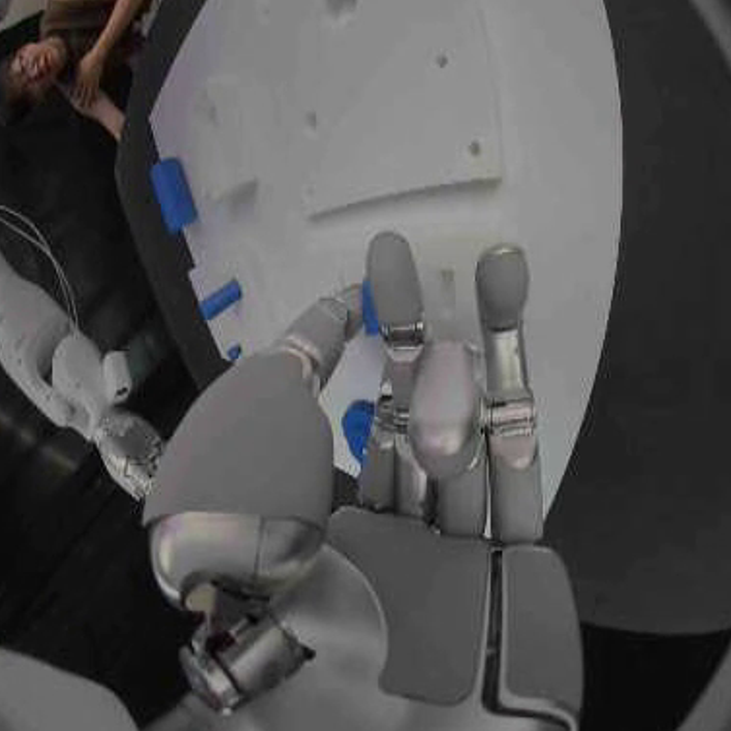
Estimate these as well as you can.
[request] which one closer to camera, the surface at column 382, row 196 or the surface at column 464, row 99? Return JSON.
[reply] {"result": "surface at column 464, row 99"}
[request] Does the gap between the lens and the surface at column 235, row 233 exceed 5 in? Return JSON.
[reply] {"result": true}
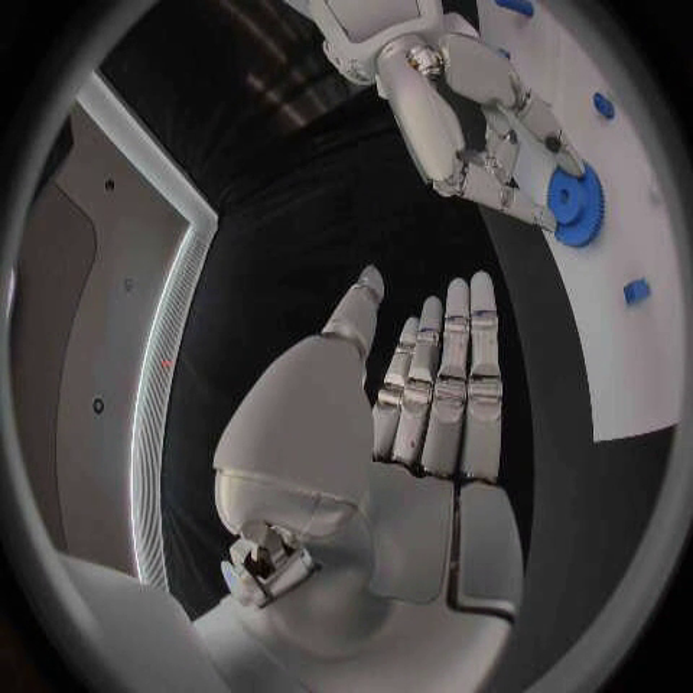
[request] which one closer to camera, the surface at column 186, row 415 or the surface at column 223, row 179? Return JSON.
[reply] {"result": "surface at column 186, row 415"}
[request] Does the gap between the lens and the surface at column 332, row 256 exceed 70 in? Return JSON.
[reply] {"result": false}
